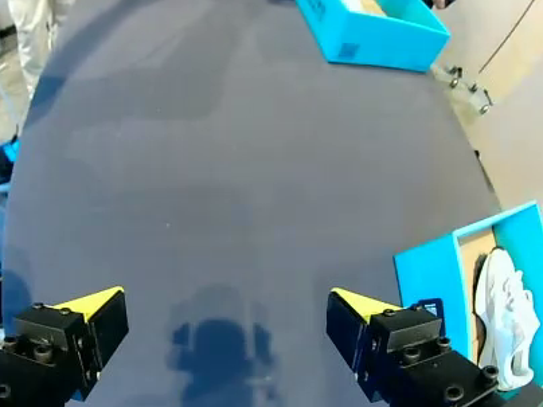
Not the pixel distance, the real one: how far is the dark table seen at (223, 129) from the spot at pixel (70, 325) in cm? 41.7 cm
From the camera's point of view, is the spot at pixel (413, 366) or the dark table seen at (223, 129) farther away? The dark table seen at (223, 129)
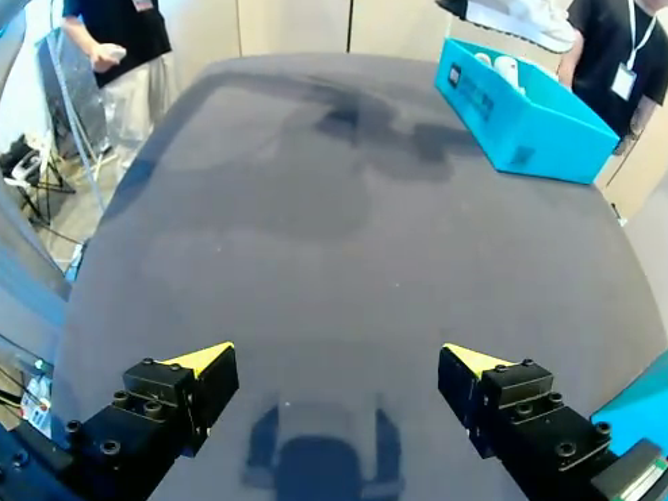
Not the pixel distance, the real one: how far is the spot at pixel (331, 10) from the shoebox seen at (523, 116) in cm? 143.5 cm
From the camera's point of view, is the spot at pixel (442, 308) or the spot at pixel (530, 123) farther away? The spot at pixel (530, 123)
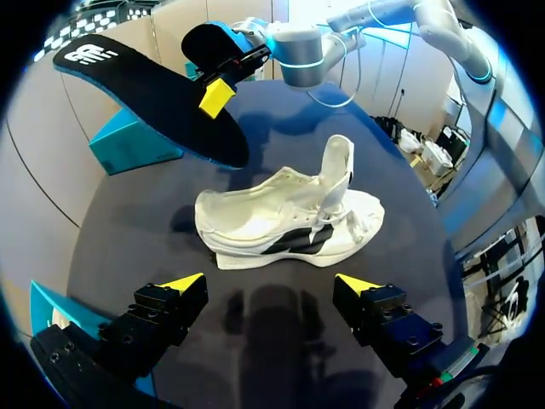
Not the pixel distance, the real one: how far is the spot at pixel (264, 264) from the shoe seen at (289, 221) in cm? 10.3 cm
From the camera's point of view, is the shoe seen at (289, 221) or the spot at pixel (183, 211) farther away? The spot at pixel (183, 211)
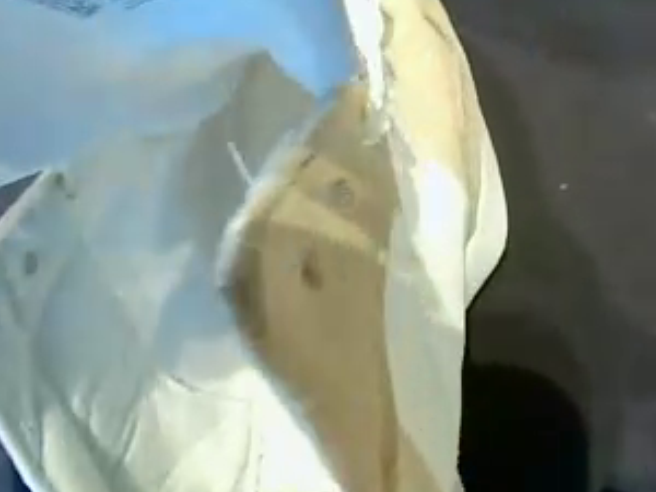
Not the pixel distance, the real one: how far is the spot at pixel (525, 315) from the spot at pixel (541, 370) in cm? 1.9 cm
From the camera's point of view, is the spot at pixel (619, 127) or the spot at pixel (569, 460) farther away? The spot at pixel (619, 127)
